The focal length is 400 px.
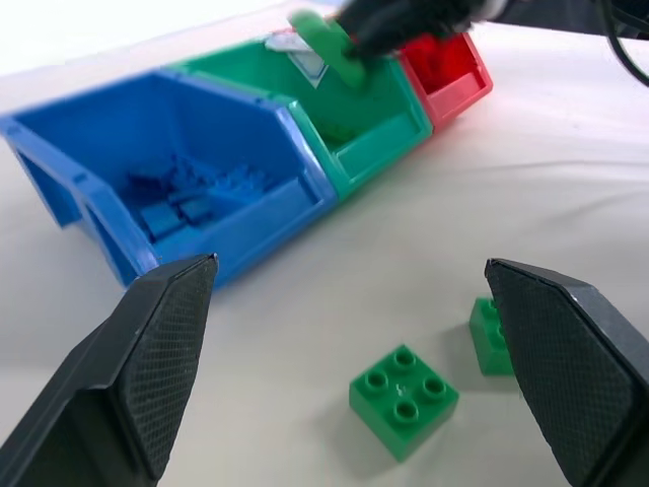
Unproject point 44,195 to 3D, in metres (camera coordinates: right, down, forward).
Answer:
(-0.178, -0.031, 0.251)

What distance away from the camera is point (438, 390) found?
6.43 inches

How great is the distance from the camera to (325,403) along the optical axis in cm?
17.9

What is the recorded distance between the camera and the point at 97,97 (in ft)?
0.868

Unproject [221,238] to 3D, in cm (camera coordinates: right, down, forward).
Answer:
(-5.2, -0.3, 20.4)

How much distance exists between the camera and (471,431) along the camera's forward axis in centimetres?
16.6

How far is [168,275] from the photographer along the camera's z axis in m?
0.079

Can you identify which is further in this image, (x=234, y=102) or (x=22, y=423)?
(x=234, y=102)

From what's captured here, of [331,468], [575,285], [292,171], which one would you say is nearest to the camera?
[575,285]

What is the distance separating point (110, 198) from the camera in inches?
7.19

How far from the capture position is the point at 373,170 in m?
0.274

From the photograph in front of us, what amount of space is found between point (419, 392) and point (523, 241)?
0.473 ft

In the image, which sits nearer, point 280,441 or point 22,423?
point 22,423

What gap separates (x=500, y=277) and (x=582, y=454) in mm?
42

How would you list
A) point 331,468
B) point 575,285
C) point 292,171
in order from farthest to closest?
point 292,171 > point 331,468 > point 575,285

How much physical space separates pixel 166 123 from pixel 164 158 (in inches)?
1.04

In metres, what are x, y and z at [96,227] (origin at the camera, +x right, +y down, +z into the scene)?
(-0.114, -0.009, 0.199)

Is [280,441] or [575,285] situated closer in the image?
[575,285]

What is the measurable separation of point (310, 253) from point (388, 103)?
15.3cm

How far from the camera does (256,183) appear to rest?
0.265 metres

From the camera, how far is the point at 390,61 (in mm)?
309

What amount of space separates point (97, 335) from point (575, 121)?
0.451 m
